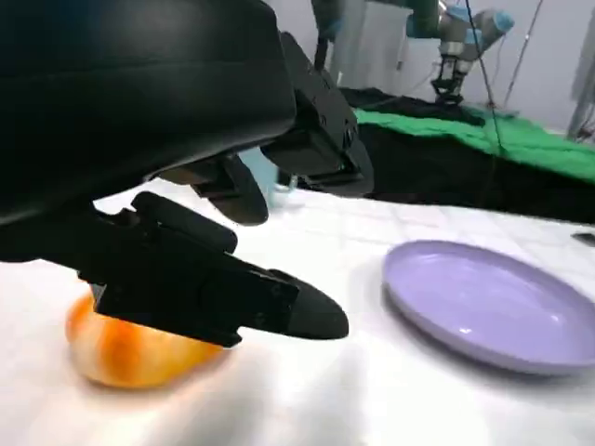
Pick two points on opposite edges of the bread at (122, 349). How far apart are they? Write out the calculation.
Actual span ≈ 7.9 cm
Endpoints: (66, 326), (184, 376)
Apparent span = √((184 - 66)² + (376 - 326)²) = 128 px
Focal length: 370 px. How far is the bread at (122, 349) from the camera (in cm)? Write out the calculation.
Distance from the camera = focal length × actual span / apparent span = 370 × 7.9 / 128 = 22.8 cm
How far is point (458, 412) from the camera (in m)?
0.237
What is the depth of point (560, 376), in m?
0.281
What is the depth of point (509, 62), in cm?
195.5
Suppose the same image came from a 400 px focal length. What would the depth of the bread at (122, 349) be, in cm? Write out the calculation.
Distance from the camera = focal length × actual span / apparent span = 400 × 7.9 / 128 = 24.7 cm
